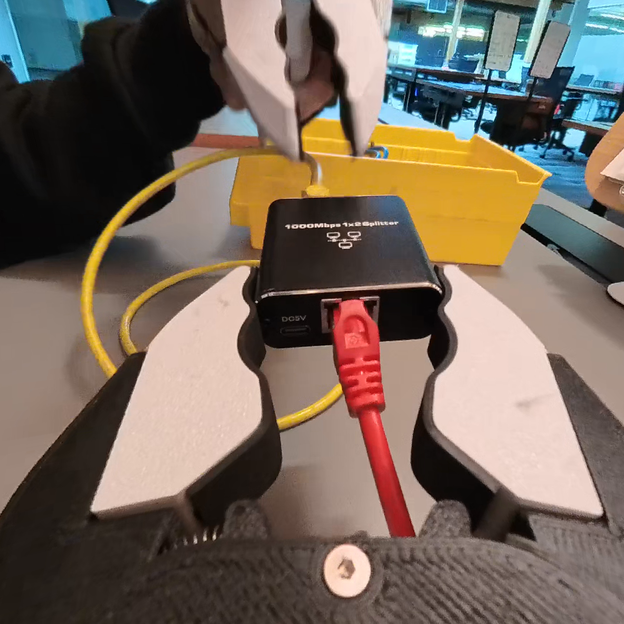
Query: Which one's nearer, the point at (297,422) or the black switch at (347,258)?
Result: the black switch at (347,258)
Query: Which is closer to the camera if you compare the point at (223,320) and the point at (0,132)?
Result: the point at (223,320)
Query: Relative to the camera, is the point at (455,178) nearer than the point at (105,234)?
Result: no
